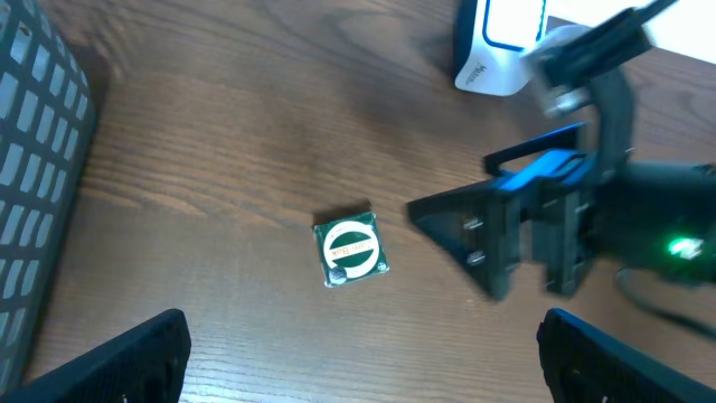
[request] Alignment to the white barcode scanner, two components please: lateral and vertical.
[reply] Right 154 millimetres; up 70 millimetres.
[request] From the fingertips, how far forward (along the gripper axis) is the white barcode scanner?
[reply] 374 millimetres.
